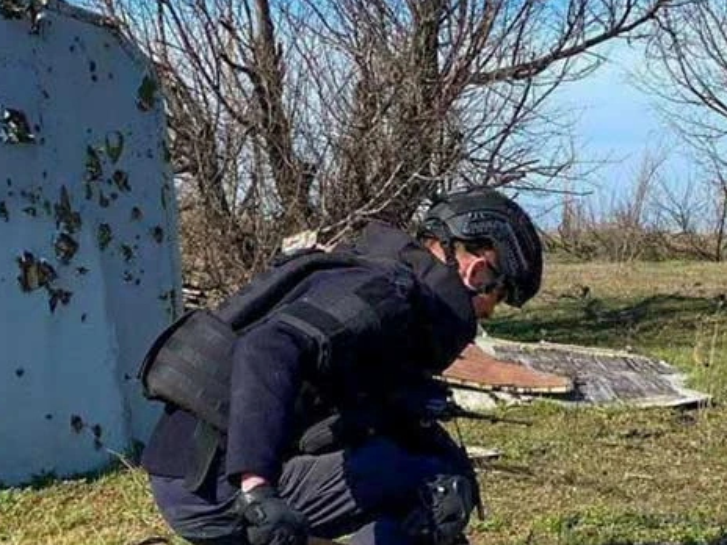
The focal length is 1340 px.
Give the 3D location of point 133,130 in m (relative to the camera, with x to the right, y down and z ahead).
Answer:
(-1.24, -0.77, 7.59)

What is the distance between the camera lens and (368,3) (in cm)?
1264

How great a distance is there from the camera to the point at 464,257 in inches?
152

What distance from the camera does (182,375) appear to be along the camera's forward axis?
12.2 ft

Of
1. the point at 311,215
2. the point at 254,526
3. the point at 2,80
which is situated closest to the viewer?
the point at 254,526

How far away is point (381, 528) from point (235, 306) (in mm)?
751

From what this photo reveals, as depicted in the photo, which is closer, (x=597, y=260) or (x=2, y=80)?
(x=2, y=80)

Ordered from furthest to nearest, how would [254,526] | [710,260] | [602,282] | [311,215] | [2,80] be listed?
[710,260]
[602,282]
[311,215]
[2,80]
[254,526]

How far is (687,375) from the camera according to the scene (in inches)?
418

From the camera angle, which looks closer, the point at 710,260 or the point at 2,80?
the point at 2,80

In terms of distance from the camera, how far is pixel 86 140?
731 cm

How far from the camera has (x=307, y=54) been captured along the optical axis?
12098mm

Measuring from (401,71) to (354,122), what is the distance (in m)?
0.72

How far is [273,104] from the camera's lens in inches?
469

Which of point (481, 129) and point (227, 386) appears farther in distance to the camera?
point (481, 129)

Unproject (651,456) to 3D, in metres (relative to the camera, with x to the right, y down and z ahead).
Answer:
(1.66, 1.06, 7.59)

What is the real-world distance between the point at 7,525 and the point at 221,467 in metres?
2.78

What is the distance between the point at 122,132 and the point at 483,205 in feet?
13.3

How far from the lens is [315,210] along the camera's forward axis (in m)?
12.0

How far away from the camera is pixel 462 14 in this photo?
1283cm

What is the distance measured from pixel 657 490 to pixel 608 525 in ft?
4.12

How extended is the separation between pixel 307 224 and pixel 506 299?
26.2 ft

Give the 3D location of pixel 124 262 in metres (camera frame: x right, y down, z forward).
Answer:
(-1.28, -0.05, 7.46)
